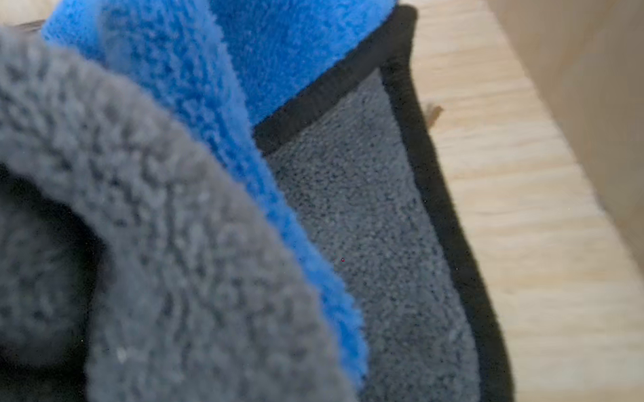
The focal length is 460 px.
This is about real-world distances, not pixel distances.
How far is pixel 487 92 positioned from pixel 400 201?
54 mm

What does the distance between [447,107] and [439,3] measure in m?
0.04

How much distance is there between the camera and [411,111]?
0.13m

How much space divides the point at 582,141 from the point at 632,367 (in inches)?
2.04

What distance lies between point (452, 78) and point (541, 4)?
0.087 feet

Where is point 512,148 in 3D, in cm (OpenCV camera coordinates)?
(4.9, -1.4, 15.0)

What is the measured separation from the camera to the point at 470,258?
122 mm

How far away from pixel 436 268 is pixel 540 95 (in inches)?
2.58

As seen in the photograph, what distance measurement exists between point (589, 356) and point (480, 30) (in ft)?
0.31

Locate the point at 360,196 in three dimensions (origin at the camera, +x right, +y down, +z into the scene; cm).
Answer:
(0.8, -0.1, 12.1)

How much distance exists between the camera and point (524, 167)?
5.79 inches

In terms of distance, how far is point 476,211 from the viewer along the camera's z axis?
14.1 centimetres

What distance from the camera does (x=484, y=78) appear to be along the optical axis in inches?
6.28

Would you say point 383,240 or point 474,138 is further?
point 474,138

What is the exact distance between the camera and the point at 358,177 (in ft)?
0.40

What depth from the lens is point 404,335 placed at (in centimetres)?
11.4

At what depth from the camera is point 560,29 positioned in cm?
14.5

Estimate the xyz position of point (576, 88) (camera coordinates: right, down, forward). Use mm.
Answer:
(61, -27, 144)

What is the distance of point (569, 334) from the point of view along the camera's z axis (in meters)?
0.13
